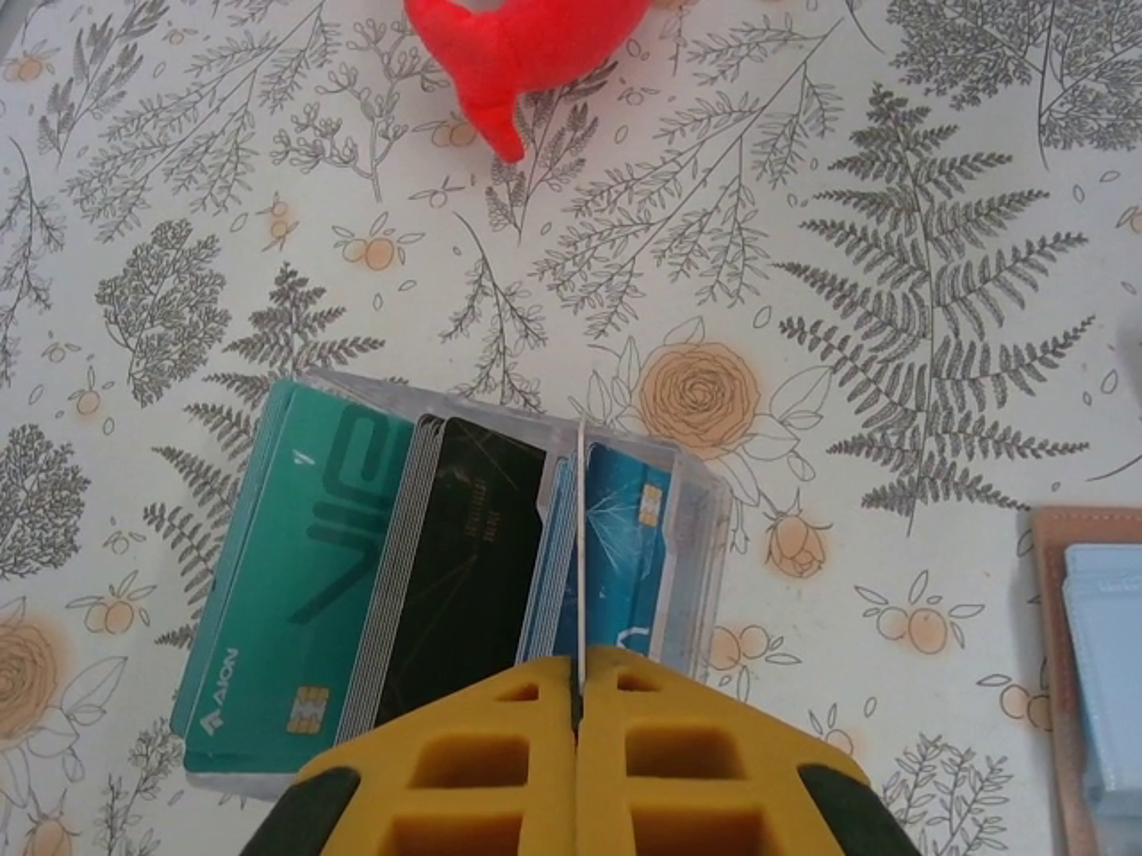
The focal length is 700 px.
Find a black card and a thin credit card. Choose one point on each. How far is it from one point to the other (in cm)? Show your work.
Black card: at (473, 566), depth ≈ 17.8 cm
Thin credit card: at (272, 694), depth ≈ 16.3 cm
Offset across the image ≈ 5.3 cm
Depth offset = 17.8 - 16.3 = 1.5 cm
Distance = √(offset across the image² + depth offset²) = √(5.3² + 1.5²) = 5.5 cm
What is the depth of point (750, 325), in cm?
23.9
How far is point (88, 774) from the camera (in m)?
0.225
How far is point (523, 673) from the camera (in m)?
0.084
